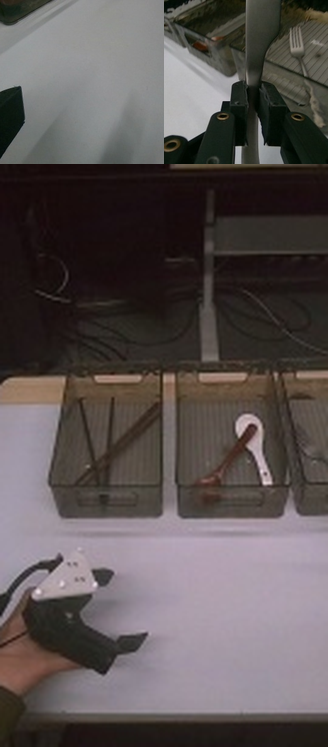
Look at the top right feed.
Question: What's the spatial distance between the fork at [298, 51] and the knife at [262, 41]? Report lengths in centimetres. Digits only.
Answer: 21.7

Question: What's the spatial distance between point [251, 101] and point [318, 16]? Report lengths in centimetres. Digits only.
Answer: 33.5

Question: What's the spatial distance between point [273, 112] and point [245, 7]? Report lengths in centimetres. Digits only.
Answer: 43.7

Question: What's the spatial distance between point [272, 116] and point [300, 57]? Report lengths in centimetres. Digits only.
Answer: 22.4

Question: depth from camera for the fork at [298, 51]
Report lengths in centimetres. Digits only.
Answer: 28.3

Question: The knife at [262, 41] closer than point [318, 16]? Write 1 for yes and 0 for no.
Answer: 1

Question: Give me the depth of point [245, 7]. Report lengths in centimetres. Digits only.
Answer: 44.0

